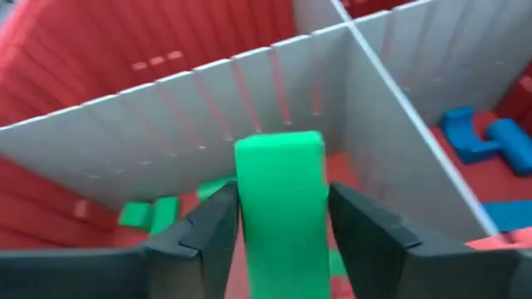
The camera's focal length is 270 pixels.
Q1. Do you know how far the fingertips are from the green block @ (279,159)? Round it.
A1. 2 centimetres

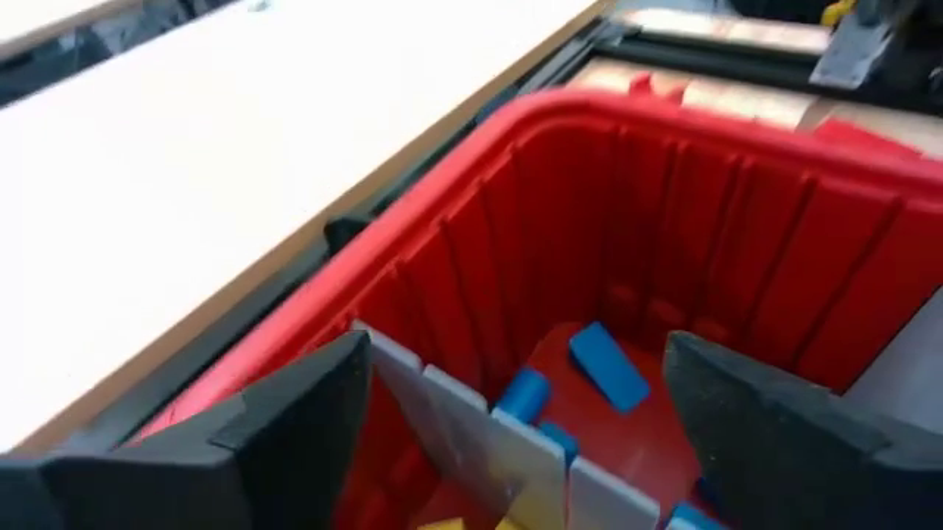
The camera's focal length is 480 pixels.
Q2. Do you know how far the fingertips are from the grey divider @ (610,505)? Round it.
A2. 8 centimetres

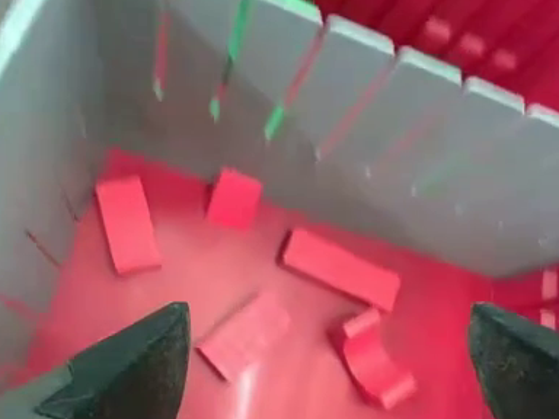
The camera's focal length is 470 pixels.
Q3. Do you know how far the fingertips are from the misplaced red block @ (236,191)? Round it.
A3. 23 centimetres

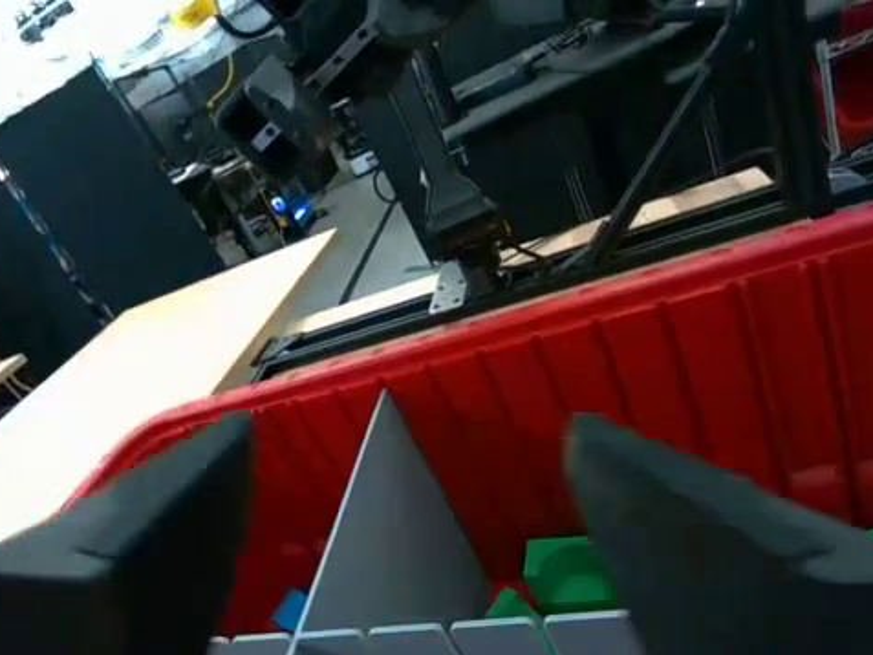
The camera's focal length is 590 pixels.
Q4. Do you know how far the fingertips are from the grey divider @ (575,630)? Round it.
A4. 12 centimetres

